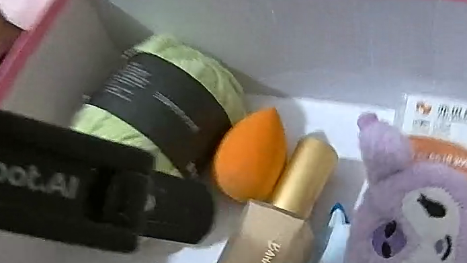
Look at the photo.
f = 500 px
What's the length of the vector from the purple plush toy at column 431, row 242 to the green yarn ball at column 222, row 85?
About 14.1 cm

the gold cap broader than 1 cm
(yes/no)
Yes

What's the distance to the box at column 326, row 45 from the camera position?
About 25.9 cm

